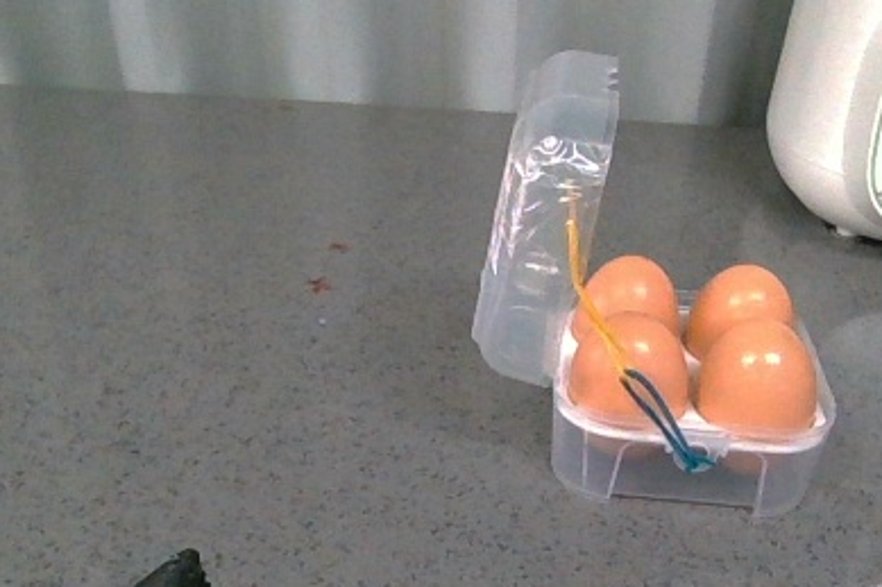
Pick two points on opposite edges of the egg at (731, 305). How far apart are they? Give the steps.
Real span ≈ 3.8 cm
Endpoints: (687, 323), (783, 286)
Span in pixels = √((783 - 687)² + (323 - 286)²) = 103 px
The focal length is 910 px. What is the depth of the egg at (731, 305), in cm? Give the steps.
Distance from the camera = focal length · real span / span in pixels = 910 · 3.8 / 103 = 33.6 cm
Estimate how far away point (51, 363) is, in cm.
38.4
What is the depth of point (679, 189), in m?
0.62
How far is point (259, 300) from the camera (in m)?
0.44
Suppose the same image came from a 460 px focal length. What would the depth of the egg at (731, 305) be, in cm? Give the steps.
Distance from the camera = focal length · real span / span in pixels = 460 · 3.8 / 103 = 17.0 cm
